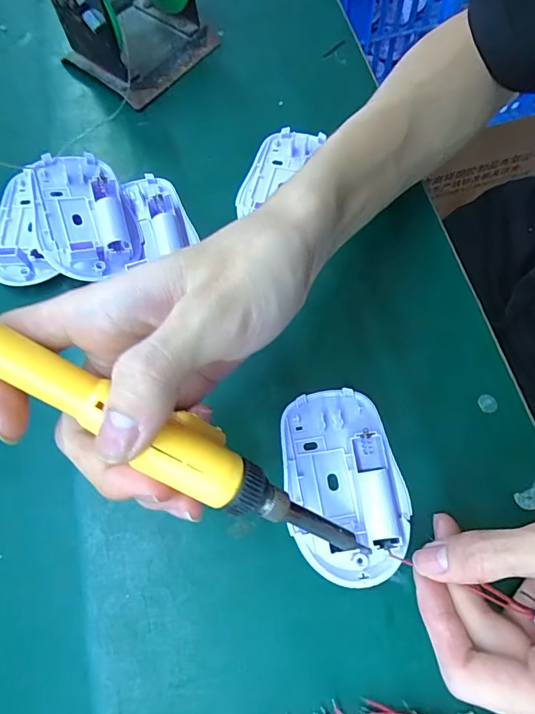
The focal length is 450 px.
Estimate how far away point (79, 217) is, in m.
0.27
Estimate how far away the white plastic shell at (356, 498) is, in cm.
23.3
